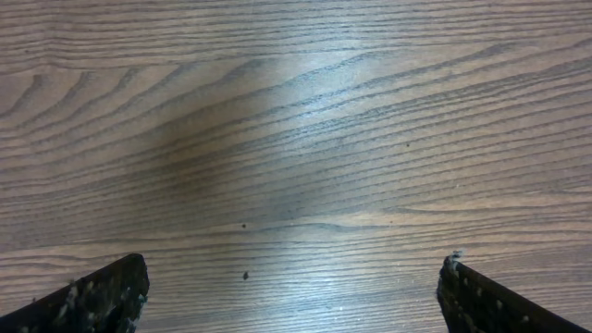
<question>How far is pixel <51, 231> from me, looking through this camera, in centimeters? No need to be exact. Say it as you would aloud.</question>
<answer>twenty-two centimetres</answer>
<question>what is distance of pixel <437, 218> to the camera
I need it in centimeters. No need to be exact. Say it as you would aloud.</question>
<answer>twenty-four centimetres</answer>
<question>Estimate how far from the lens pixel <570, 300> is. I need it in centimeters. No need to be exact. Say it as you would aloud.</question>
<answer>twenty-seven centimetres</answer>
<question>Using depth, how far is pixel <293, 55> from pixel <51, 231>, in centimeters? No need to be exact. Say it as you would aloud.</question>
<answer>twenty-two centimetres</answer>
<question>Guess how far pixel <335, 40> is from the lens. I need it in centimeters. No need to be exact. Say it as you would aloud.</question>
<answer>twenty-one centimetres</answer>
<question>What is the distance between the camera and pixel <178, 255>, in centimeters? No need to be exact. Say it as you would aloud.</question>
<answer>twenty-three centimetres</answer>
